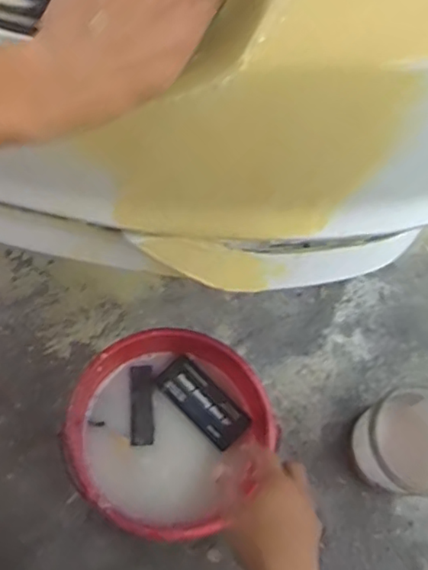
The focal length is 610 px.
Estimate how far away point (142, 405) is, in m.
0.853
